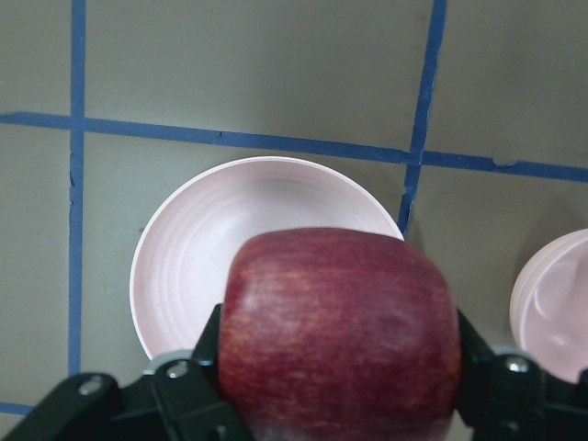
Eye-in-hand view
Would point x=459, y=352 be farther from the viewpoint than point x=98, y=15? Yes or no?
Answer:
no
What's the depth to point x=397, y=323?
Answer:
~11.3 centimeters
Length of the straight line joining point x=98, y=15 and point x=24, y=136?
Answer:
~10.2 centimeters
Distance, point x=46, y=83 to point x=159, y=130?
Answer:
~8.5 centimeters
Can you measure point x=6, y=180 to point x=459, y=352?
Answer:
~33.3 centimeters
